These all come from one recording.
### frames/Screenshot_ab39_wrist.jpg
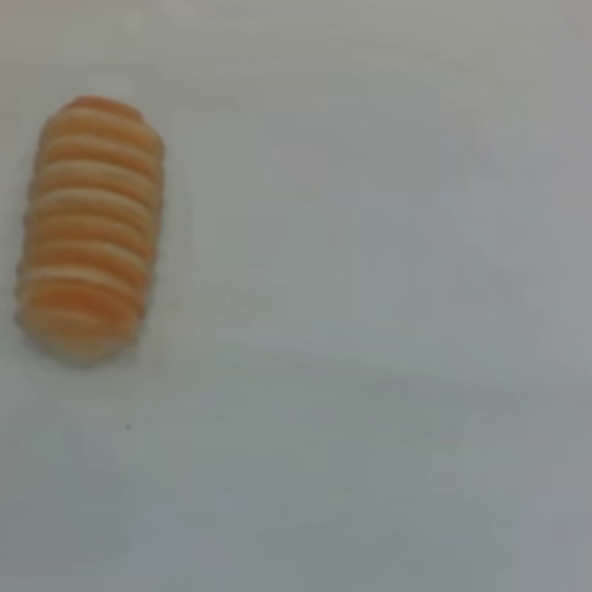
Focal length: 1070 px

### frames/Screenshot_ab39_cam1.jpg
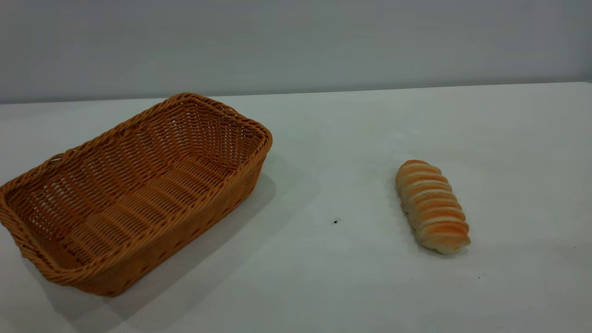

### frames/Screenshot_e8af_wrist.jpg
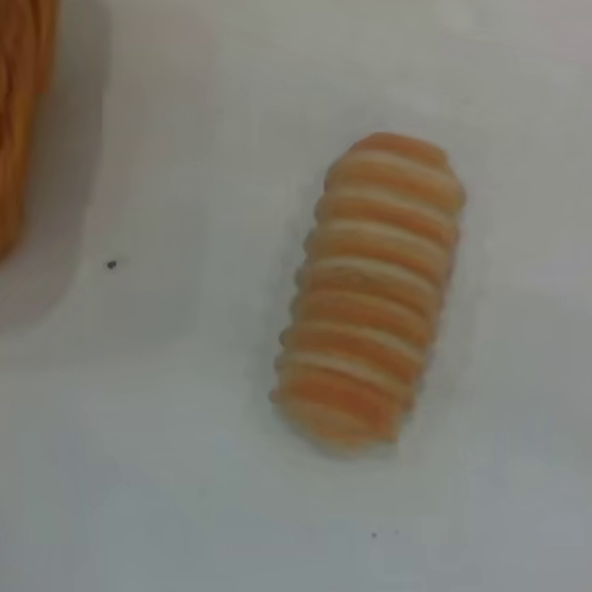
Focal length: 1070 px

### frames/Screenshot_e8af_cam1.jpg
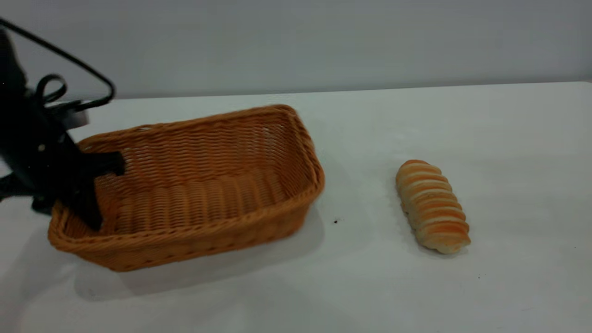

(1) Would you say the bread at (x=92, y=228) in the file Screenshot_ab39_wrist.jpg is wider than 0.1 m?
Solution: No.
